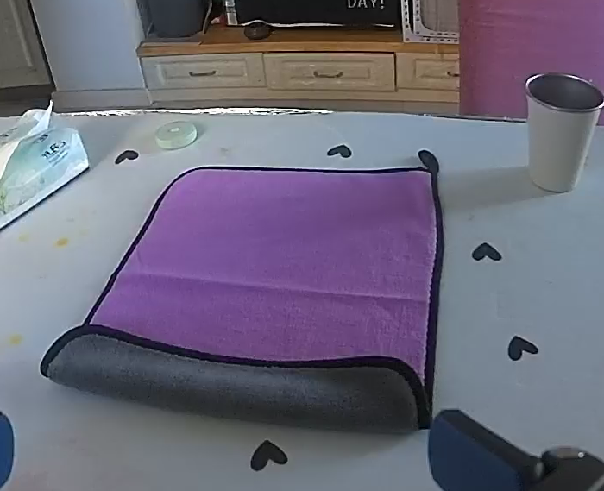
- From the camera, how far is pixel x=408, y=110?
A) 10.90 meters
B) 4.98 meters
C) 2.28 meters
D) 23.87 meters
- C
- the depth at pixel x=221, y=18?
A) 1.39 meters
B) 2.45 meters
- B
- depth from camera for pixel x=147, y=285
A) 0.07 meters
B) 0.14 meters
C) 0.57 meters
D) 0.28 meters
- C
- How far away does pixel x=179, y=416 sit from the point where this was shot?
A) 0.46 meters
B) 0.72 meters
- A
